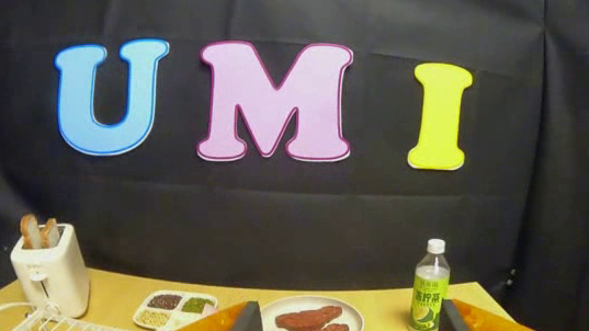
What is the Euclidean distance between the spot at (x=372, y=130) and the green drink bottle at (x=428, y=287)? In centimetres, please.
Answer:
42.6 centimetres or so.
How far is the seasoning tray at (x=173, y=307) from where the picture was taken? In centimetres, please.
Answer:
It's about 62.7 centimetres away.
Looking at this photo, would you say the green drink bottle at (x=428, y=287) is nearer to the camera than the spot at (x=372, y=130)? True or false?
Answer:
true
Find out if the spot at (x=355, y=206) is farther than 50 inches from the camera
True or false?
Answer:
false
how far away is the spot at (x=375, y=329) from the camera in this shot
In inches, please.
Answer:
Maybe 22.4 inches.
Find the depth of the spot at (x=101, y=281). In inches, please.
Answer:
Approximately 28.7 inches.
